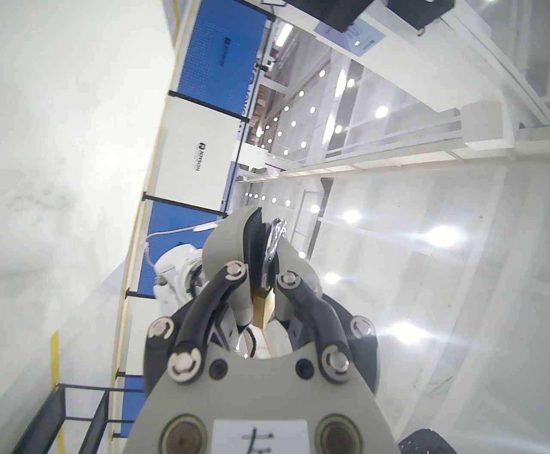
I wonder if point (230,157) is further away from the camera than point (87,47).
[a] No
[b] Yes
b
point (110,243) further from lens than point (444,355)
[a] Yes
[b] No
b
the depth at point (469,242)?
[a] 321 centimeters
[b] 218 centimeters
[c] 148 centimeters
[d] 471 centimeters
d
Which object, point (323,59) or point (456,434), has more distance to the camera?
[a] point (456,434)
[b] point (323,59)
b
